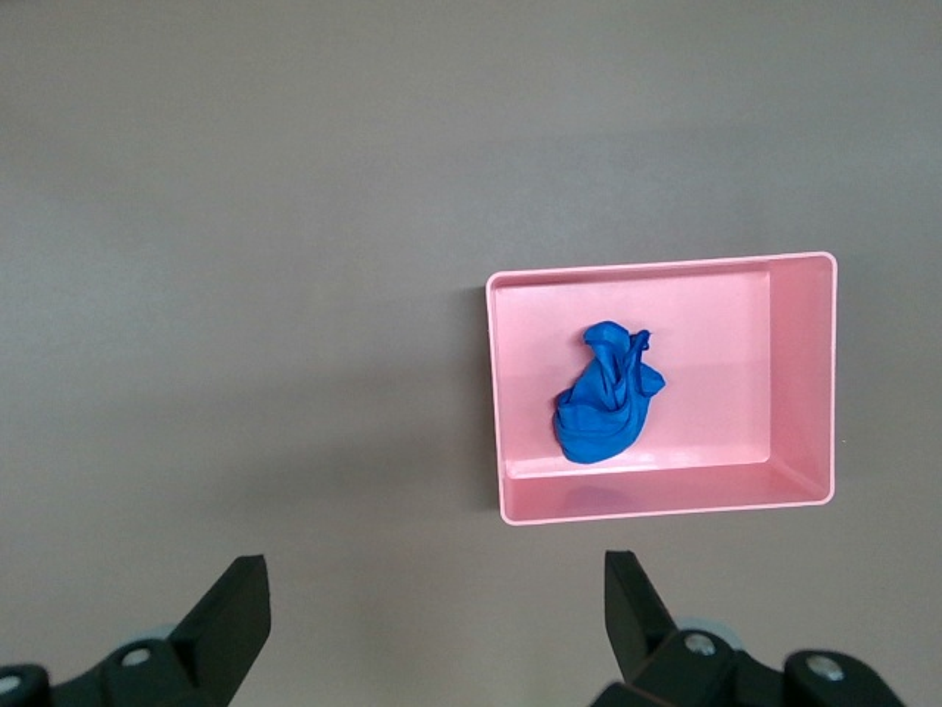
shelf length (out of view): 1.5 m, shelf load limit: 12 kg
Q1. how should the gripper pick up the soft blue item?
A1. pinch a raised fold and lift

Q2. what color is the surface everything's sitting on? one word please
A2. gray

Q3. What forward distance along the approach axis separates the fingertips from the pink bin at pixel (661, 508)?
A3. 14.7 inches.

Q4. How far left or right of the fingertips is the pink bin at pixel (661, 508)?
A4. Right: 7.7 inches.

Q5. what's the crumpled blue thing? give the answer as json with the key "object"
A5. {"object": "cloth"}

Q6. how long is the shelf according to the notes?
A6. 1.5 m

